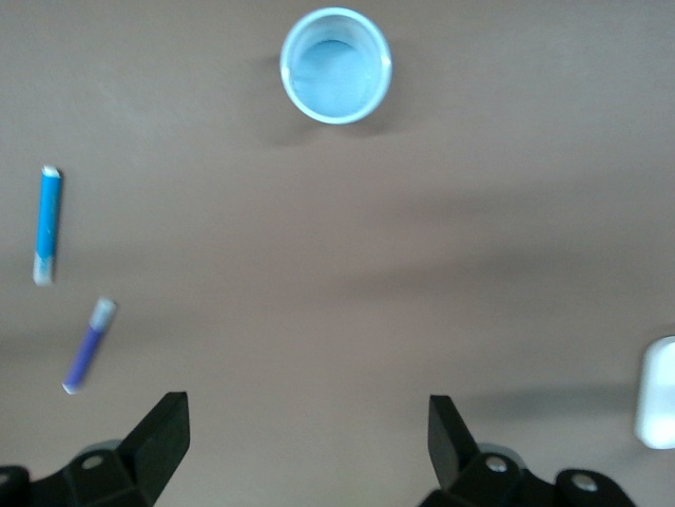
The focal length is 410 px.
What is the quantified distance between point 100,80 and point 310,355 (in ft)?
1.27

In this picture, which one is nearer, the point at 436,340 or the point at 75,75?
the point at 75,75

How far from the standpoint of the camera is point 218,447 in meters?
0.55

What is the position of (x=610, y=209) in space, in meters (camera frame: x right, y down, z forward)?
(0.326, -0.055, 0.489)

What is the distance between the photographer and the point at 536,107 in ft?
1.48

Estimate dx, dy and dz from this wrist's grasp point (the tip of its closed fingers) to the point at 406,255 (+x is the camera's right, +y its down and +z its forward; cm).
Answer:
(9.0, -6.0, 32.7)

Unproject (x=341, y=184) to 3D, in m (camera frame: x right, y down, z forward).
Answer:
(0.001, -0.080, 0.464)

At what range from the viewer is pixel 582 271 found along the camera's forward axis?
51.0 cm

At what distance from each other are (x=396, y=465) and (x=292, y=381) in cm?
20.0

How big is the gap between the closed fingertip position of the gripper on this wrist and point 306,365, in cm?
37.2

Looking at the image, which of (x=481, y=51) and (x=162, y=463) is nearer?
(x=162, y=463)

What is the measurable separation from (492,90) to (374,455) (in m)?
0.49

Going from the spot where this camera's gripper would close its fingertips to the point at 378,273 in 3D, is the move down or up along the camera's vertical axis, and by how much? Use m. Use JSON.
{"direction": "up", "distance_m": 0.038}

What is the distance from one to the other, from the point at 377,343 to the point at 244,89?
13.27 inches

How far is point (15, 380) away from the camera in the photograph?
1.669 feet

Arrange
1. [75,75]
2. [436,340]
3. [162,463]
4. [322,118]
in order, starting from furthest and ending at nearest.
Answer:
[436,340] → [75,75] → [322,118] → [162,463]

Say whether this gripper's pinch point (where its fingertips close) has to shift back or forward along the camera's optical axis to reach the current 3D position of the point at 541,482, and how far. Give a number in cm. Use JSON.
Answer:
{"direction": "back", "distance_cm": 5.9}

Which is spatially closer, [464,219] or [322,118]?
[322,118]

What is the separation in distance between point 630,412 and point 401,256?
0.41 metres

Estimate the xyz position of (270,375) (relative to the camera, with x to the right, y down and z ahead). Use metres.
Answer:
(-0.090, 0.155, 0.526)

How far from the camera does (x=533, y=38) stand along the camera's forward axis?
17.01 inches

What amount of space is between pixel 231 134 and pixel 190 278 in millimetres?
174

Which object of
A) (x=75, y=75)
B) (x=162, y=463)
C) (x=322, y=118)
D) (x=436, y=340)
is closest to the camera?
(x=162, y=463)

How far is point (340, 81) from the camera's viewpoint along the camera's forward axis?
1.411ft

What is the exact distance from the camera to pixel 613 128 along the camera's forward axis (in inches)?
18.21

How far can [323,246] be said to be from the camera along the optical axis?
1.583 ft

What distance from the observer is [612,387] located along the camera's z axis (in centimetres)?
56.0
